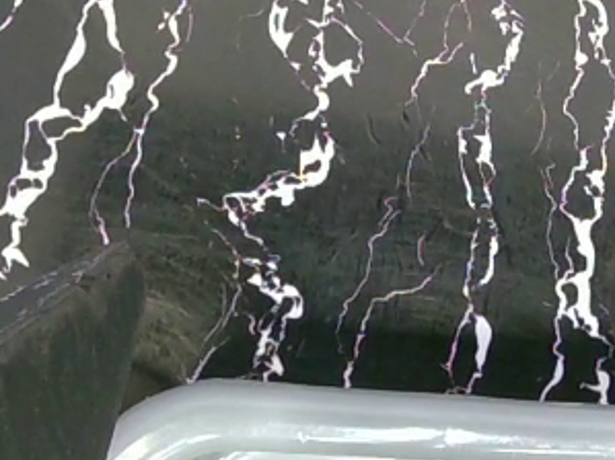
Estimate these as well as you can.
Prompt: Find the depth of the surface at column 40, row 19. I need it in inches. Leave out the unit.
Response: 16.3

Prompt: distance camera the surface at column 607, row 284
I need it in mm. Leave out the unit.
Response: 422

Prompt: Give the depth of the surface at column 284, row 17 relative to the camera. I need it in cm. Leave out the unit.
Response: 42.4

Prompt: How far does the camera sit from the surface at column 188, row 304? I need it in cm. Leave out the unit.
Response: 40.5

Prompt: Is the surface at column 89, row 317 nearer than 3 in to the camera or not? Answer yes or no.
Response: no

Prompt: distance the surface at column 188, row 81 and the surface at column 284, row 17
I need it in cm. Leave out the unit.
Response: 6.2

